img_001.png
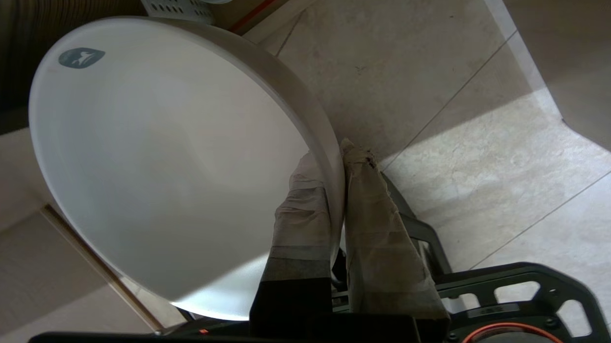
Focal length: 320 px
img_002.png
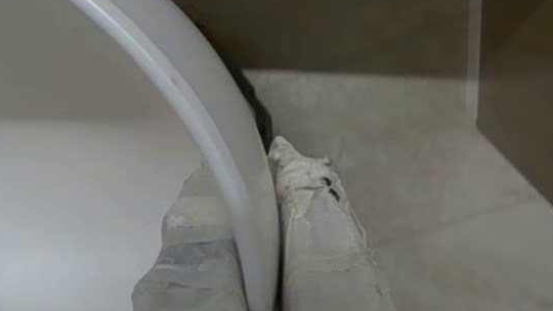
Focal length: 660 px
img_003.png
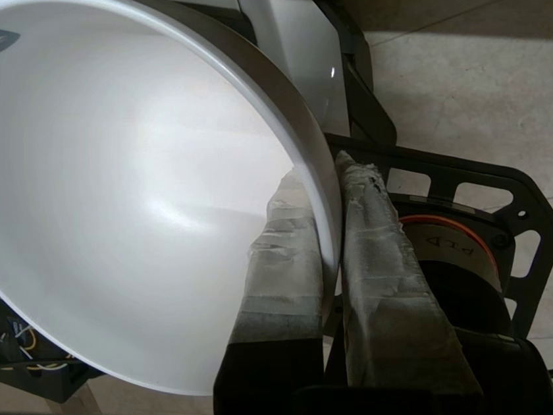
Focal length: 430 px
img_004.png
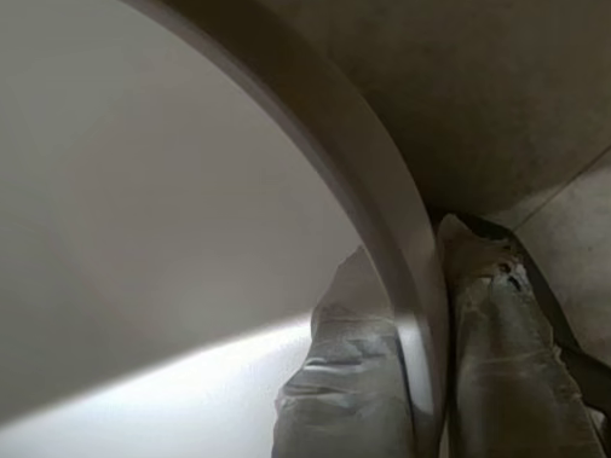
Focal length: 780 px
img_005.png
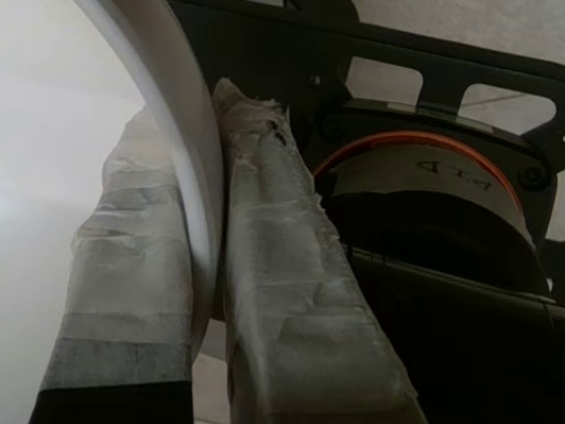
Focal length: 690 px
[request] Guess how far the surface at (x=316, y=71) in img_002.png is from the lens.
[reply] 114.4 cm.
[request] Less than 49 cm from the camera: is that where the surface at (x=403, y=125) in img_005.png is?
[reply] Yes.
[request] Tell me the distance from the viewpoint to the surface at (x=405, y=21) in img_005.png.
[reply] 71.9 cm.
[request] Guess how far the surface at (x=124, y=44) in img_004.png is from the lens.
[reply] 10.6 cm.
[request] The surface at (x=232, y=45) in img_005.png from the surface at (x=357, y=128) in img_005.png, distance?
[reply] 7.0 cm.
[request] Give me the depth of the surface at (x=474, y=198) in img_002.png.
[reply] 117.1 cm.
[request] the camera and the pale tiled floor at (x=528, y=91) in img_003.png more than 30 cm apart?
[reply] Yes.
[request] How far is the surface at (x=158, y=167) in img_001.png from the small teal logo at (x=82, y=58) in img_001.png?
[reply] 4.9 cm.
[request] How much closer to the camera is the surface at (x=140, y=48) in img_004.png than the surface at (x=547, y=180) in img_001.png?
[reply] 52.5 cm.
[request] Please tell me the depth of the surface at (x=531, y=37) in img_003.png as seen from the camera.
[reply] 55.7 cm.
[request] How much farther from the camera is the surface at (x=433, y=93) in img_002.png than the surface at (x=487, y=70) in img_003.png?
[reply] 53.8 cm.
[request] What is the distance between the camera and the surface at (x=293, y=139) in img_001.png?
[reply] 11.3 cm.
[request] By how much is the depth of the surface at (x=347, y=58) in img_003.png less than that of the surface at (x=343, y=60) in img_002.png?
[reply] 68.7 cm.
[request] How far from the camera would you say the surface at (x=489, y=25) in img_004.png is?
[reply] 62.6 cm.
